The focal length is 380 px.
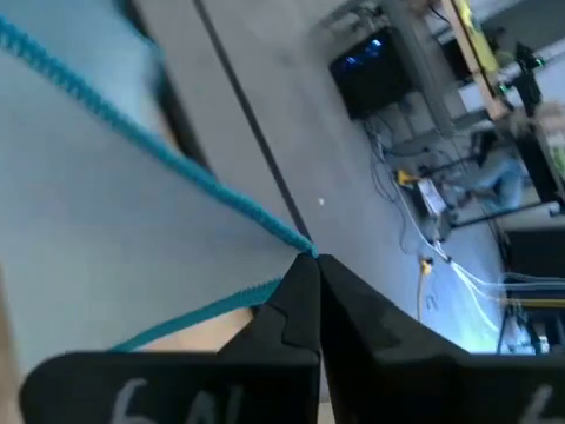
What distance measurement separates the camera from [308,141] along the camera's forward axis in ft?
7.91

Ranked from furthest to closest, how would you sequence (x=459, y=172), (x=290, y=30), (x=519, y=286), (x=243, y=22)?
(x=519, y=286), (x=459, y=172), (x=290, y=30), (x=243, y=22)

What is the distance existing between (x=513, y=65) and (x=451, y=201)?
4.220 feet

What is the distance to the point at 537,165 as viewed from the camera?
2.55 meters

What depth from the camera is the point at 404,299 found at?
2700 mm

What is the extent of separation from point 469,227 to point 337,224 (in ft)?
8.62

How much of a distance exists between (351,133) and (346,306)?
9.629ft

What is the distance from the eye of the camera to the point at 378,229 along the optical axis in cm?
274.5

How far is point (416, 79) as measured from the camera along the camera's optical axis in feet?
9.10

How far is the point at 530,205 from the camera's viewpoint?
3031 millimetres

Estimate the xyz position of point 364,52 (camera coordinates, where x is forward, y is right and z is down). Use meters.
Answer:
(2.812, 0.599, -1.171)

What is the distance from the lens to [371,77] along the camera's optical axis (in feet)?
9.32

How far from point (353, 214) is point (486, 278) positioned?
251.5cm

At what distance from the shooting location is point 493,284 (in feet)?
14.25

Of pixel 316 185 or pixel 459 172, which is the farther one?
pixel 459 172

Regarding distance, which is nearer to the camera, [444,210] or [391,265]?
[391,265]

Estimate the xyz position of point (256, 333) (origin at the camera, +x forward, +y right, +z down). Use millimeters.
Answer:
(63, -4, 20)

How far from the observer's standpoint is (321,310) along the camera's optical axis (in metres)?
0.09

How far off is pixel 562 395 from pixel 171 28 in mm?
2026

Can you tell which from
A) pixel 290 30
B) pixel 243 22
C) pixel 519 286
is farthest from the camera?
pixel 519 286

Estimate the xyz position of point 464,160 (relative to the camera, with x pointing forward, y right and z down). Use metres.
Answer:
(3.322, 1.562, -0.440)

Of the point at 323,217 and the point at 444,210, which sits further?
the point at 444,210

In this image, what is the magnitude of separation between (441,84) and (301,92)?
3.726ft
